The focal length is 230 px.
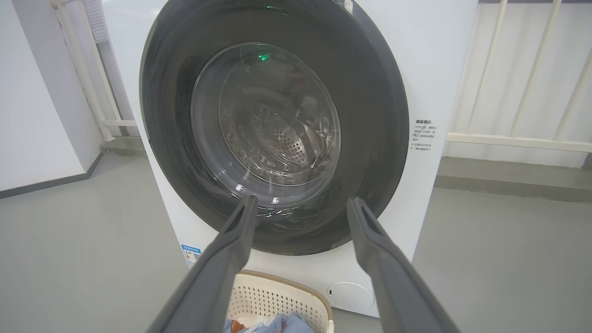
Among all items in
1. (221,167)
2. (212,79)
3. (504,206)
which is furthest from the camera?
(504,206)

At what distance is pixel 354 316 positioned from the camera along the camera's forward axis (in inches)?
22.77

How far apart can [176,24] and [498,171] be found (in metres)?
1.44

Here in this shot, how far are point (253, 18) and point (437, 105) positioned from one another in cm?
28.3

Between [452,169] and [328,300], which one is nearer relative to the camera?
[328,300]

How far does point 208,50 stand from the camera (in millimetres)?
365

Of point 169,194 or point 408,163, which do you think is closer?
point 408,163

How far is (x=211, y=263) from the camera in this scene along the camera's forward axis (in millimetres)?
72

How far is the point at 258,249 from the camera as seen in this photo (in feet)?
1.63

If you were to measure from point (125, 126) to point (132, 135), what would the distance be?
0.10 m

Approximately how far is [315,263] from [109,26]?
61.8 cm

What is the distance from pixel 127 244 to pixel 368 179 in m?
0.96

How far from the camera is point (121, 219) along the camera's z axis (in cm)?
102.2

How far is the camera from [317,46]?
0.30m

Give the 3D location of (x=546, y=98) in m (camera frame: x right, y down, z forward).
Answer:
(1.149, -0.389, 0.966)

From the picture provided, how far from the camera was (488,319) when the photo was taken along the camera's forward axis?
1.805 feet

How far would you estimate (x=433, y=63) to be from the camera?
29.1 centimetres

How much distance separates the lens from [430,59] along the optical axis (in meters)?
0.29

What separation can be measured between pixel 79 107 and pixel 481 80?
2.43 meters

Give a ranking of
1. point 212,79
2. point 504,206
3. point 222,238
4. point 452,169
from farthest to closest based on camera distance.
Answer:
point 452,169 → point 504,206 → point 212,79 → point 222,238

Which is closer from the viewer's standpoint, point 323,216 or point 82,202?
point 323,216

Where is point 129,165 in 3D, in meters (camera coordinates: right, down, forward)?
(-1.175, -0.128, 1.602)

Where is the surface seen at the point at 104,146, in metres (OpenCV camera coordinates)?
(-1.527, -0.300, 1.789)
